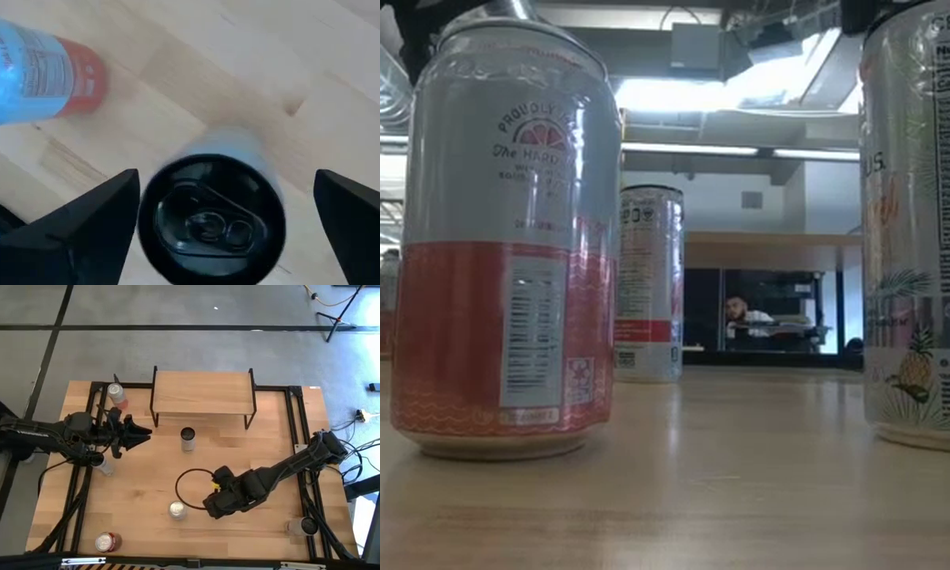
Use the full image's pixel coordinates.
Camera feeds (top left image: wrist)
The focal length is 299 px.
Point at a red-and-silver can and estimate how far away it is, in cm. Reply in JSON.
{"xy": [0, 71], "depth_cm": 15.5}
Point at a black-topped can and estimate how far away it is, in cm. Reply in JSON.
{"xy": [211, 221], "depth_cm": 10.7}
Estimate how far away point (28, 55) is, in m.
0.172
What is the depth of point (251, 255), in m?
0.107
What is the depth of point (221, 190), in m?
0.107
